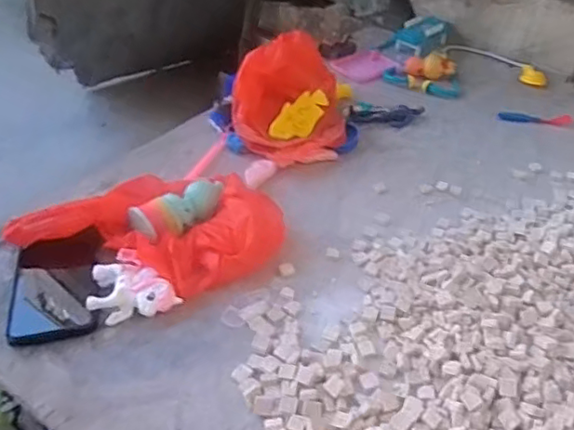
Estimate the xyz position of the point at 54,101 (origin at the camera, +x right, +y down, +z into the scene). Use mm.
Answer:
(-719, -357, 1928)

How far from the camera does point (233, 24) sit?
1912 mm

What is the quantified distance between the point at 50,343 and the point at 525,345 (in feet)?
1.51

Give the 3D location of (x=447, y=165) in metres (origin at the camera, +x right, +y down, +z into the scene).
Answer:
(0.235, -0.072, 0.846)

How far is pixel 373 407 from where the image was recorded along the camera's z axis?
0.54 metres

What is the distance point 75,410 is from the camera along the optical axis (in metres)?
0.57

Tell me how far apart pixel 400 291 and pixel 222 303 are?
191 mm

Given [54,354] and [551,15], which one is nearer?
[54,354]

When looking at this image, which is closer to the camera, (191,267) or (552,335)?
(552,335)

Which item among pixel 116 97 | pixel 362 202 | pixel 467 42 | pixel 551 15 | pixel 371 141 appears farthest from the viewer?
pixel 116 97

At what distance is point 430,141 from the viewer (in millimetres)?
897

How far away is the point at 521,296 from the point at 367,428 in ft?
0.70

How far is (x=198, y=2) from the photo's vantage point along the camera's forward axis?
69.35 inches

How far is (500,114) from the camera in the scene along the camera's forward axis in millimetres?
964

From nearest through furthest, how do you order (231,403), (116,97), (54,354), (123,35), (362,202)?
(231,403), (54,354), (362,202), (123,35), (116,97)

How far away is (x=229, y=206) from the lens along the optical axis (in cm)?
70.0

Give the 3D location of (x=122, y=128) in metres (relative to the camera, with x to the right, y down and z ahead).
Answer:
(-0.503, -0.269, 1.888)

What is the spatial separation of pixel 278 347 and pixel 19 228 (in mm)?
325

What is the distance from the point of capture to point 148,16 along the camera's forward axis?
1.71 meters

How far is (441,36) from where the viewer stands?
1146 mm

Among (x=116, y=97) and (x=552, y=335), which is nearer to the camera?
(x=552, y=335)

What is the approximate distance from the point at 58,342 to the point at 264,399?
0.727ft

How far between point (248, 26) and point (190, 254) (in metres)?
0.99
